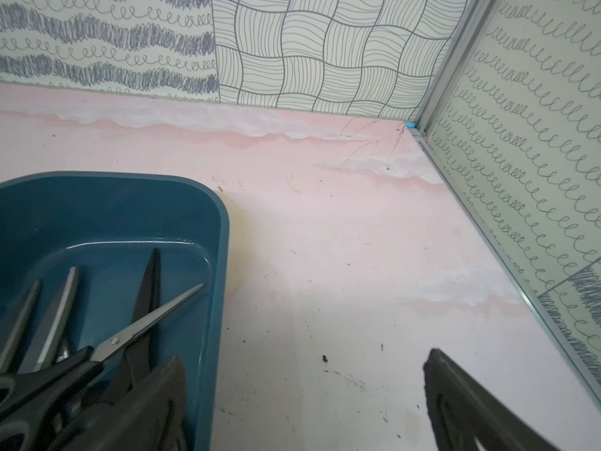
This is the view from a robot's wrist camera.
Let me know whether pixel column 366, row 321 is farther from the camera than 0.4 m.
no

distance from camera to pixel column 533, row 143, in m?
Approximately 0.318 m.

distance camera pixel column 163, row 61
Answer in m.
0.394 m from the camera.

